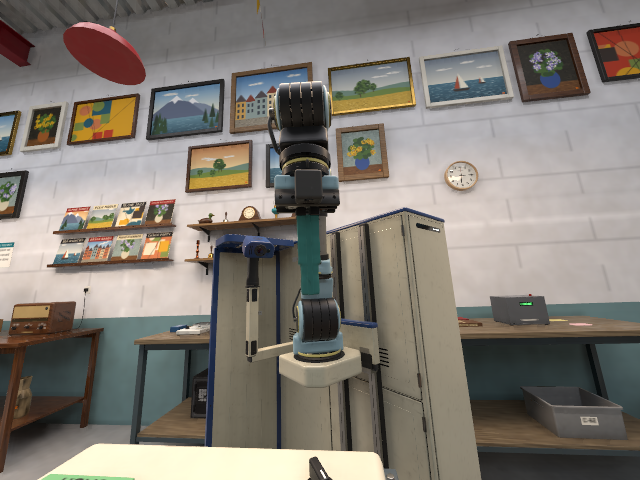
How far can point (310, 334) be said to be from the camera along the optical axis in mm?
626

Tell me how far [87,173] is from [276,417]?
3.58 m

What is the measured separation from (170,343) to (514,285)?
9.489 ft

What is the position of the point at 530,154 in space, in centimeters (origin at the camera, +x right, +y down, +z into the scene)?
(207.0, -84.1, 229.4)

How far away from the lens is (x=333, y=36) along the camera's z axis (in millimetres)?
2822

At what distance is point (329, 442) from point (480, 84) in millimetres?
3333

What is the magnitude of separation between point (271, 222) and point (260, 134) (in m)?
1.12

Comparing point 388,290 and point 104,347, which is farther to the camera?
point 104,347

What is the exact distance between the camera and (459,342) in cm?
74.4

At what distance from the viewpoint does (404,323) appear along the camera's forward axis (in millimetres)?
647

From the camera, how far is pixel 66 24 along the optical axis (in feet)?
11.08

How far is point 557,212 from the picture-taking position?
2.17 metres

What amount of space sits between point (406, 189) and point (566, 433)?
2.05m

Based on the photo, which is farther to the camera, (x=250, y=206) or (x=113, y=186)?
(x=113, y=186)

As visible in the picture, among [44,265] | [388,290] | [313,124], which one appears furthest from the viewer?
[44,265]

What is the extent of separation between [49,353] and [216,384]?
2944 millimetres

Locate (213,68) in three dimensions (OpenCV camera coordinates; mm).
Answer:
(-1341, -2160, 2938)

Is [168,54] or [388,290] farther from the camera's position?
[168,54]

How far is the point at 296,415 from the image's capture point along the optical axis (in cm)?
99.5

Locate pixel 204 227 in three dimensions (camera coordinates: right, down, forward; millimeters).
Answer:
(-1187, -128, 2397)

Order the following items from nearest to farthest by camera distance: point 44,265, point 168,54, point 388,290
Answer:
point 388,290 < point 44,265 < point 168,54

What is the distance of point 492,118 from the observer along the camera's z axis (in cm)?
240.6

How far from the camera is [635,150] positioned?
2.19 metres
